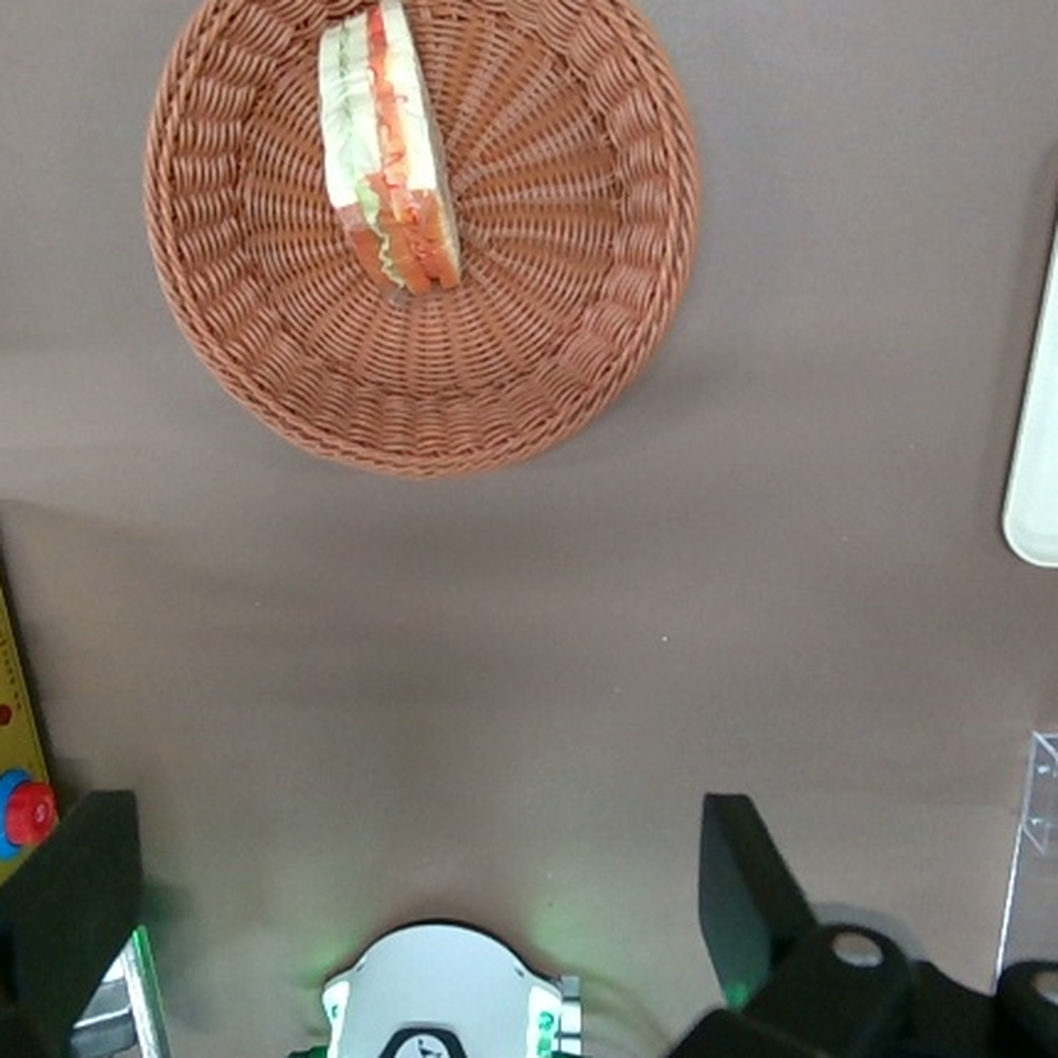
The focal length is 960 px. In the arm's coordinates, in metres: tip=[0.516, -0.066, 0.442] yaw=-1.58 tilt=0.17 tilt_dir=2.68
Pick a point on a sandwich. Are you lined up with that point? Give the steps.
Sandwich: pixel (387, 146)
Going straight down, the gripper lands at: (525, 367)
Gap right in the picture ≈ -0.059 m
Gap up in the picture ≈ 0.121 m
Picture right, in the arm's axes = (cos(yaw), sin(yaw)) = (cos(-1.58), sin(-1.58)) = (-0.009, -1.000)
Picture up, in the arm's axes = (-sin(yaw), cos(yaw)) = (1.000, -0.009)
Move = gap right · picture right + gap up · picture up = -0.059 · (-0.009, -1.000) + 0.121 · (1.000, -0.009) = (0.122, 0.058) m
Target = tip + move = (0.516, -0.066) + (0.122, 0.058) = (0.638, -0.008) m
Length of the move = √(0.122² + 0.058²) = 0.135 m
Lined up (within 0.02 m)? 0.135 ≥ 0.02, so no
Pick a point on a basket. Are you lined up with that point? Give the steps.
Basket: pixel (542, 343)
Going straight down, the gripper lands at: (525, 367)
Gap right in the picture ≈ 0.010 m
Gap up in the picture ≈ 0.014 m
Picture right, in the arm's axes = (cos(yaw), sin(yaw)) = (cos(-1.58), sin(-1.58)) = (-0.009, -1.000)
Picture up, in the arm's axes = (-sin(yaw), cos(yaw)) = (1.000, -0.009)
Move = gap right · picture right + gap up · picture up = 0.010 · (-0.009, -1.000) + 0.014 · (1.000, -0.009) = (0.014, -0.010) m
Target = tip + move = (0.516, -0.066) + (0.014, -0.010) = (0.530, -0.076) m
Length of the move = √(0.014² + (-0.010)²) = 0.017 m
Lined up (within 0.02 m)? 0.017 < 0.02, so yes
